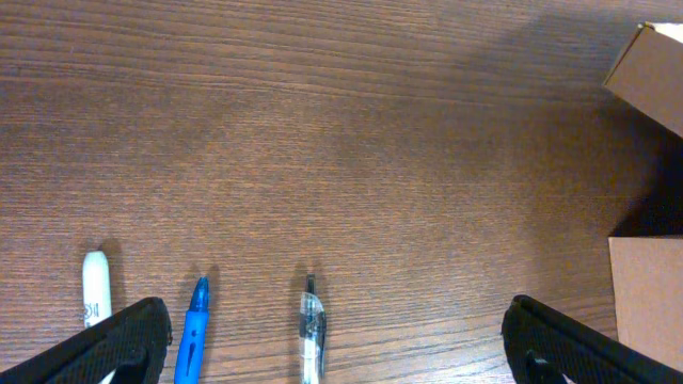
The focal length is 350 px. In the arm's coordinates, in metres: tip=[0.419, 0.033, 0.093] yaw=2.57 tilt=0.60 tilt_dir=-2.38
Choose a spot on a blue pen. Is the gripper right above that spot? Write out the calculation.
Blue pen: at (188, 364)
Spot straight below the gripper: (312, 274)
Gap right in the picture ≈ -0.061 m
Gap up in the picture ≈ -0.042 m
Picture right, in the arm's axes = (cos(yaw), sin(yaw)) = (cos(2.57), sin(2.57)) = (-0.841, 0.541)
Picture up, in the arm's axes = (-sin(yaw), cos(yaw)) = (-0.541, -0.841)
Move = gap right * picture right + gap up * picture up = -0.061 * (-0.841, 0.541) + (-0.042) * (-0.541, -0.841) = (0.074, 0.002) m
New position = tip + move = (0.419, 0.033) + (0.074, 0.002) = (0.493, 0.035) m
Distance to move = sqrt(0.074^2 + 0.002^2) = 0.074 m
Lined up (within 0.02 m)? 0.074 >= 0.02, so no
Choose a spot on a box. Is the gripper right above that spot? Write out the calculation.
Box: at (644, 80)
Spot straight below the gripper: (312, 274)
Gap right in the picture ≈ 0.193 m
Gap up in the picture ≈ 0.114 m
Picture right, in the arm's axes = (cos(yaw), sin(yaw)) = (cos(2.57), sin(2.57)) = (-0.841, 0.541)
Picture up, in the arm's axes = (-sin(yaw), cos(yaw)) = (-0.541, -0.841)
Move = gap right * picture right + gap up * picture up = 0.193 * (-0.841, 0.541) + 0.114 * (-0.541, -0.841) = (-0.224, 0.009) m
New position = tip + move = (0.419, 0.033) + (-0.224, 0.009) = (0.195, 0.042) m
Distance to move = sqrt((-0.224)^2 + 0.009^2) = 0.224 m
Lined up (within 0.02 m)? 0.224 >= 0.02, so no
